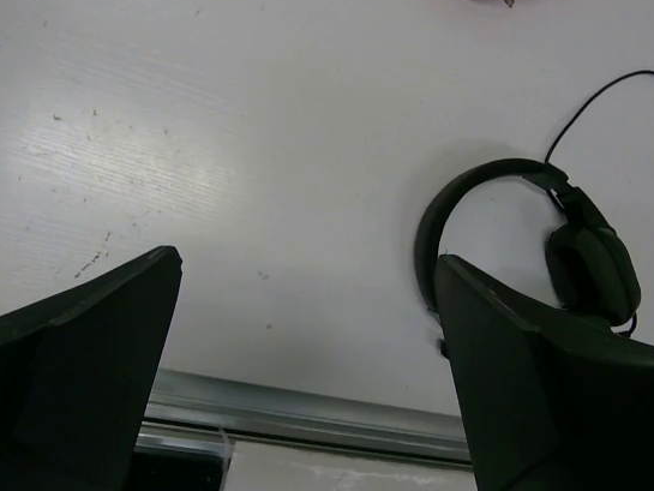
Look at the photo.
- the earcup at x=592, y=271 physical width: 7.1 cm.
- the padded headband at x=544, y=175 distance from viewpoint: 40.3 cm.
